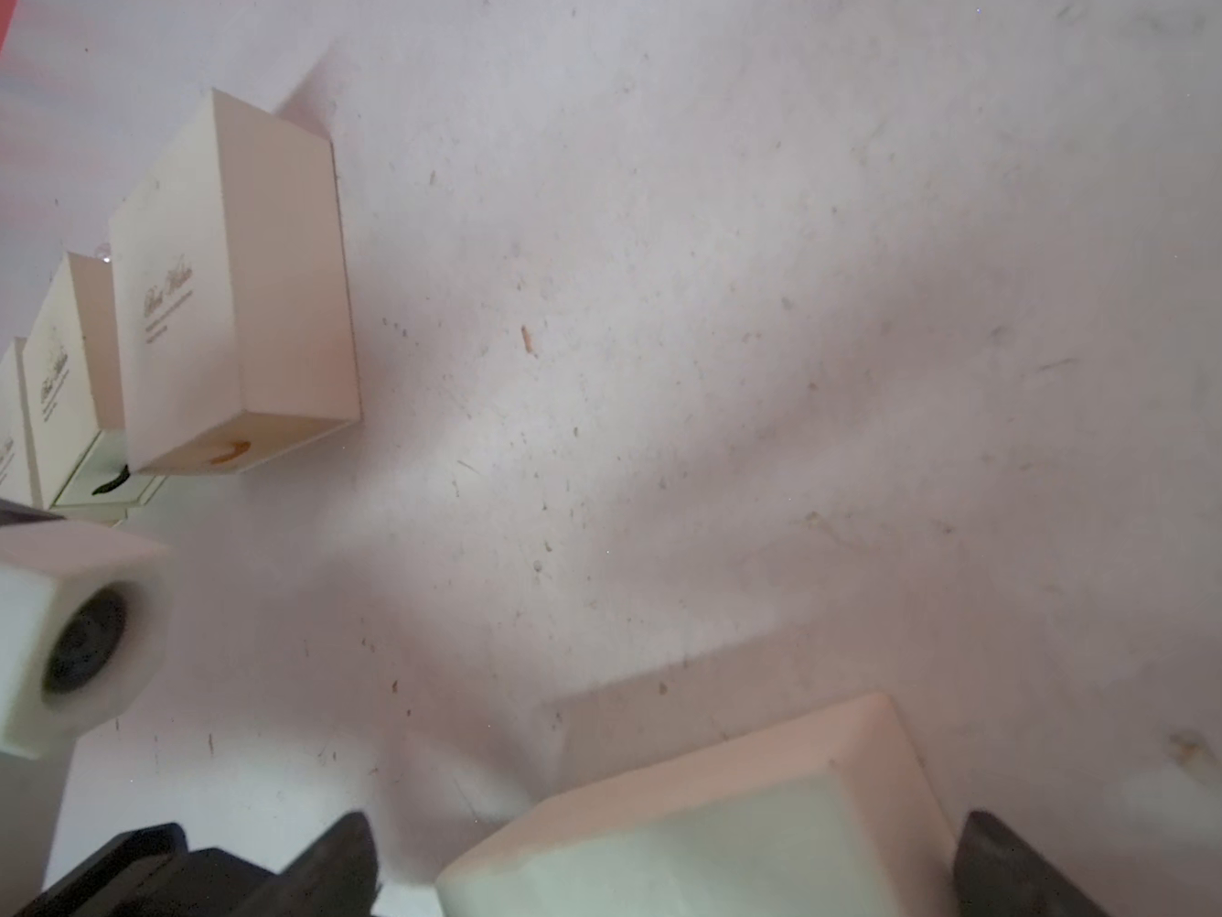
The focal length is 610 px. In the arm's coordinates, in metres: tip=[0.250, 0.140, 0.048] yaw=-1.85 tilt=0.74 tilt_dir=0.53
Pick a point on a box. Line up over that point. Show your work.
Box: pixel (68, 353)
Where the gripper would land: (684, 833)
Offset right in the picture ≈ -0.314 m
Offset up in the picture ≈ 0.111 m
Picture right, in the arm's axes = (cos(yaw), sin(yaw)) = (cos(-1.85), sin(-1.85)) = (-0.276, -0.961)
Picture up, in the arm's axes = (-sin(yaw), cos(yaw)) = (0.961, -0.276)
Move = offset right × picture right + offset up × picture up = -0.314 × (-0.276, -0.961) + 0.111 × (0.961, -0.276) = (0.193, 0.271) m
New position = tip + move = (0.250, 0.140) + (0.193, 0.271) = (0.443, 0.411) m
Length of the move = √(0.193² + 0.271²) = 0.333 m
Lined up before the move (within 0.02 m)? 0.333 ≥ 0.02, so no
